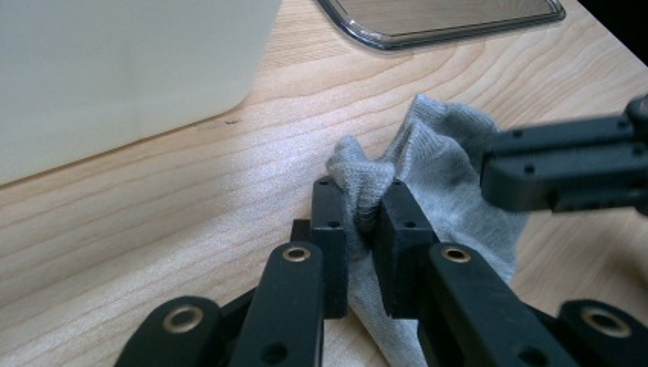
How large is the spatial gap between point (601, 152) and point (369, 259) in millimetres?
75

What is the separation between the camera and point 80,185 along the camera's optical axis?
0.338 ft

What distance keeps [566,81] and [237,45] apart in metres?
0.288

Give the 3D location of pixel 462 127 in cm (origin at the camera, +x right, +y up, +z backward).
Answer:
(4.6, 1.9, -11.1)

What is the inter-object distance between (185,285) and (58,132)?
5.4cm

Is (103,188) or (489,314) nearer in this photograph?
(489,314)

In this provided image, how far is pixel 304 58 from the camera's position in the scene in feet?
0.553

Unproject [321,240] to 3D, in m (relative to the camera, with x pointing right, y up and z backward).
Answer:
(-0.001, -0.013, -0.078)

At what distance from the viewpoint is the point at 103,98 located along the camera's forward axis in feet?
0.281

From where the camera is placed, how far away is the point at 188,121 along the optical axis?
0.121 meters

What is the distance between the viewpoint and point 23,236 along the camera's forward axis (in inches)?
3.62

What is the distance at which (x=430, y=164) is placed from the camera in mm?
117

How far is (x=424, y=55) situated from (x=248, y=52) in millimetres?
142

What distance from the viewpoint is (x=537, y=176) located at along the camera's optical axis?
0.267 feet

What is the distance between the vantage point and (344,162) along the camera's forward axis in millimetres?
98

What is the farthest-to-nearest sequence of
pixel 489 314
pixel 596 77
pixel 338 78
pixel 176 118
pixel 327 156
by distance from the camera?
pixel 596 77 > pixel 338 78 > pixel 327 156 > pixel 176 118 > pixel 489 314

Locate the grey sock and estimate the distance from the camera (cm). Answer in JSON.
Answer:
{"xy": [447, 164], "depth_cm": 11.7}

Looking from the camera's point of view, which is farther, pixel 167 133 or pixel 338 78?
pixel 338 78
